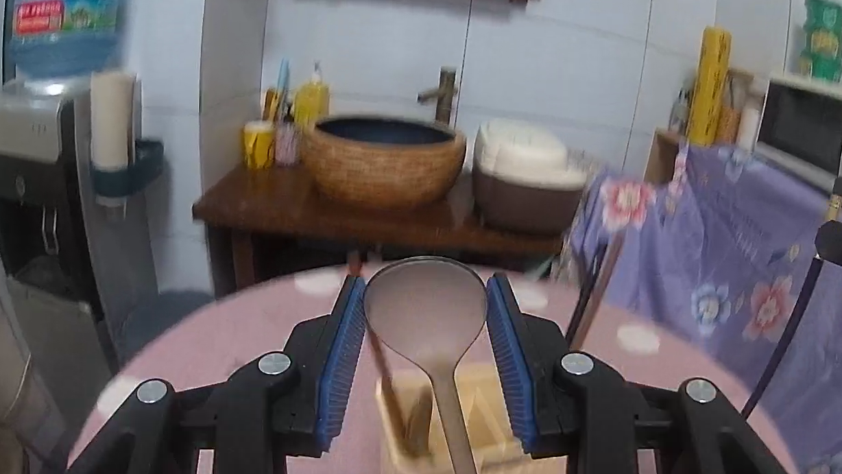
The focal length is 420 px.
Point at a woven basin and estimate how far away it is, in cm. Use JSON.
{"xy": [389, 157], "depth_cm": 81.3}
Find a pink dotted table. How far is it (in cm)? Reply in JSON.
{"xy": [234, 335], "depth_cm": 45.3}
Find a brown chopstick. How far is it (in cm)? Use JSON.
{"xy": [384, 368], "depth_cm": 23.9}
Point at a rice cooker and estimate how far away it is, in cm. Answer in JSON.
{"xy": [526, 174], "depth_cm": 78.0}
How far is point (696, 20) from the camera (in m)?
1.167
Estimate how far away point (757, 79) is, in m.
0.928
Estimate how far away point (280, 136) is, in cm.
107.3
